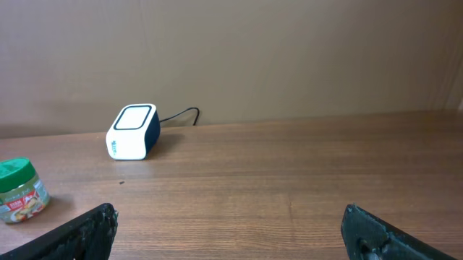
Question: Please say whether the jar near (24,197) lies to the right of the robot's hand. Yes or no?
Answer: no

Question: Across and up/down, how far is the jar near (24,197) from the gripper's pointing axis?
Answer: Go 0.315 meters to the left and 0.172 meters down.

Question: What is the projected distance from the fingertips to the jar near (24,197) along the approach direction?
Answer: It's 0.207 meters.

